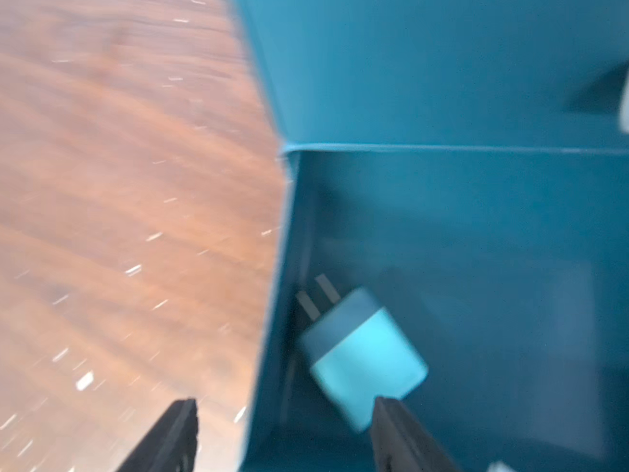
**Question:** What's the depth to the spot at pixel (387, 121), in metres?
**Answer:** 0.110 m

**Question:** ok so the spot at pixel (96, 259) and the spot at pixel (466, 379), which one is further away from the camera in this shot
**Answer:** the spot at pixel (96, 259)

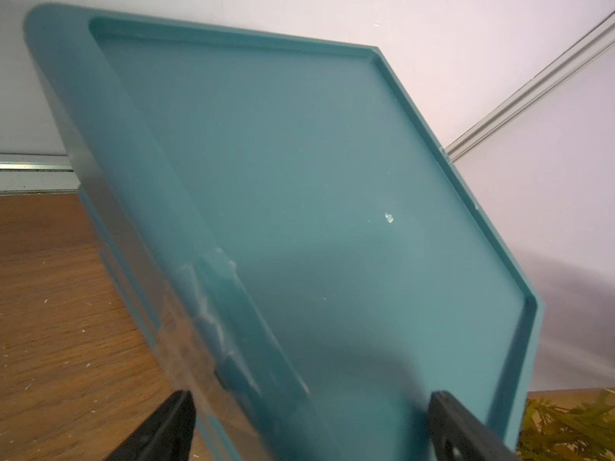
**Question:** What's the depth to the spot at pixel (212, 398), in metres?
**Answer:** 0.074 m

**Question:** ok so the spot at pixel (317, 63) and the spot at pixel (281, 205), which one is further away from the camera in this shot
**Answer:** the spot at pixel (317, 63)

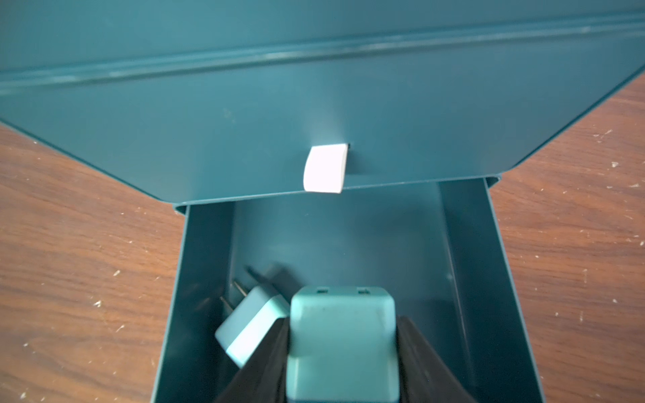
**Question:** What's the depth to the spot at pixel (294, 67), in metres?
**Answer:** 0.058 m

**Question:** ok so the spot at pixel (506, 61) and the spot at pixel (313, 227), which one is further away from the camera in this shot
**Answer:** the spot at pixel (313, 227)

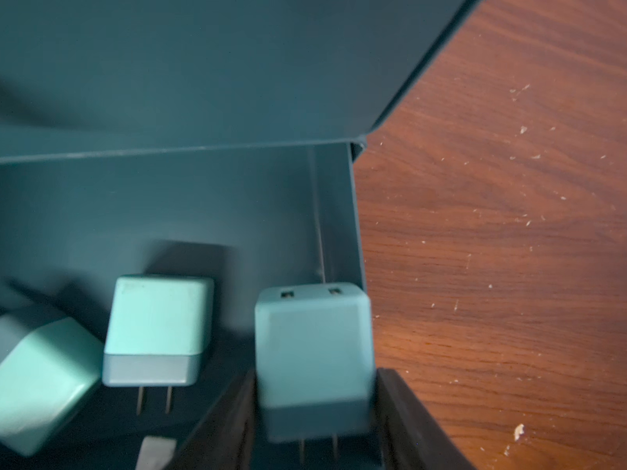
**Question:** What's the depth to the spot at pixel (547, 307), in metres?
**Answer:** 0.210 m

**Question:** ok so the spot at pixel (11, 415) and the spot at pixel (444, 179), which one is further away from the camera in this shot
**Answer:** the spot at pixel (444, 179)

